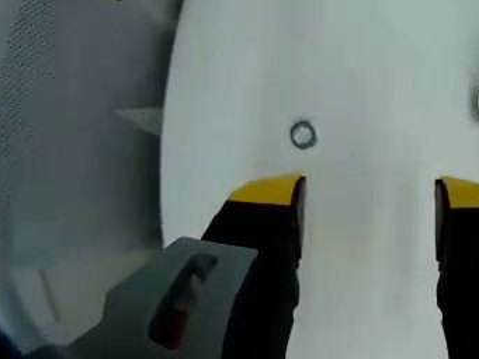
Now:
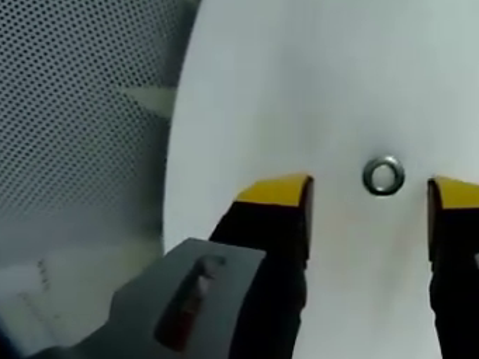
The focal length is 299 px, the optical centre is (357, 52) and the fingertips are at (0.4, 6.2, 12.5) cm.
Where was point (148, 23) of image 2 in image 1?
[136, 51]
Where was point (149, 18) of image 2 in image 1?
[137, 47]
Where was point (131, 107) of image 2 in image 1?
[125, 125]
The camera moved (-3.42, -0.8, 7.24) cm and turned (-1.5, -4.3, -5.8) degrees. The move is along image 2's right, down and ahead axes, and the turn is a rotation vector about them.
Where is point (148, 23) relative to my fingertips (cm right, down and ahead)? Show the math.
In image 1: (136, 51)
Lens distortion: too large to triangulate
Estimated depth ~ 14.2 cm
Right of the camera ~ -12.1 cm
Down from the camera ~ -1.7 cm
From the fingertips = (right, down, depth) - fingertips = (-12.1, -1.7, 14.2) - (0.4, 6.2, 12.5) = (-12.5, -7.9, 1.7) cm
If I closed now, would that point be between the fingertips? no
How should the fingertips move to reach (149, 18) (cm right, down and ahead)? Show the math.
In image 1: (137, 47)
Lens distortion: too large to triangulate
Estimated depth ~ 14.3 cm
Right of the camera ~ -12.1 cm
Down from the camera ~ -1.9 cm
From the fingertips = (right, down, depth) - fingertips = (-12.1, -1.9, 14.3) - (0.4, 6.2, 12.5) = (-12.5, -8.1, 1.8) cm
If I closed now, would that point be between the fingertips? no
